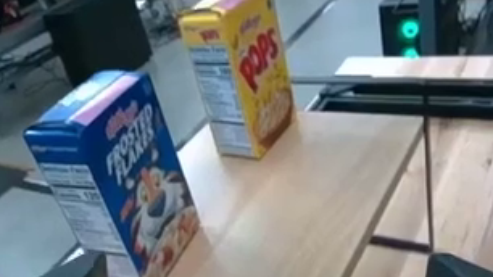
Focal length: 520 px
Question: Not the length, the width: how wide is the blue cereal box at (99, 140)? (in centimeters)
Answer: approximately 7.8cm

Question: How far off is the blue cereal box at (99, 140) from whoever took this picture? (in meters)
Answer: approximately 0.275m

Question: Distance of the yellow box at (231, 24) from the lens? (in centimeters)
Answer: approximately 37.4cm

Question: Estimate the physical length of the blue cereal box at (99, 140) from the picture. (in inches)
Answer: approximately 4.9in

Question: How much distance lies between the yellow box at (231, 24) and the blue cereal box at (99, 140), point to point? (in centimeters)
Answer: approximately 15.3cm

